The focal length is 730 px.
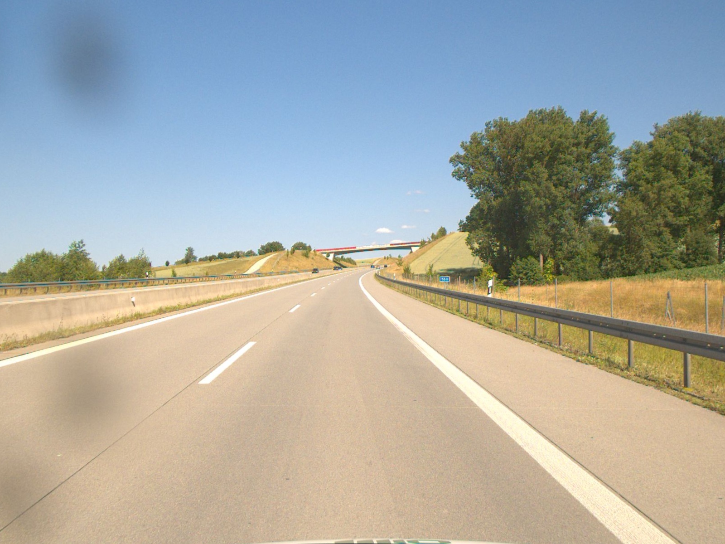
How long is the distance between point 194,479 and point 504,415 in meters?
3.78

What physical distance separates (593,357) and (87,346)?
9.82 m

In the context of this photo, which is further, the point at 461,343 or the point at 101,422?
the point at 461,343

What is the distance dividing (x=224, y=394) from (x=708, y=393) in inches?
242

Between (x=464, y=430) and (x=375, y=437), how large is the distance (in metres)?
0.91

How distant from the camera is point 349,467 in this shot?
5.81 m

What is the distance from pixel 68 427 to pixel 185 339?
30.5ft

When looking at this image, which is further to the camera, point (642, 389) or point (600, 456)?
point (642, 389)

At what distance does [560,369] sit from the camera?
11.9 meters

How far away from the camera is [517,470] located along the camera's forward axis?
228 inches

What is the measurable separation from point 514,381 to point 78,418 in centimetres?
595

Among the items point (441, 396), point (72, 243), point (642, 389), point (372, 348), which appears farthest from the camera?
point (72, 243)

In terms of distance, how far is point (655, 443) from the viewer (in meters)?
6.75

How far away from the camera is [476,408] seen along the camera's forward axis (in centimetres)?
835

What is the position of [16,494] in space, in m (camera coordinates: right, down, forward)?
(-2.39, 1.46, 5.02)

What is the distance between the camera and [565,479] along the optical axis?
5.62 metres

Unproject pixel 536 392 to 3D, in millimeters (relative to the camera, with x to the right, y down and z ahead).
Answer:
(2248, 1491, 9514)

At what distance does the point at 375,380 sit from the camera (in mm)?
10443

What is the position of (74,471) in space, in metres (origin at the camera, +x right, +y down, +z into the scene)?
(-2.23, 1.47, 5.64)

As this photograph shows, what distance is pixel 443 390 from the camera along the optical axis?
31.7 ft

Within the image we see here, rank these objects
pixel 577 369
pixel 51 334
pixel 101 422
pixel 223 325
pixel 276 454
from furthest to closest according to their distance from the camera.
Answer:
pixel 223 325
pixel 51 334
pixel 577 369
pixel 101 422
pixel 276 454

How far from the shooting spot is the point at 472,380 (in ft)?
34.7

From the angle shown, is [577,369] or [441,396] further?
[577,369]
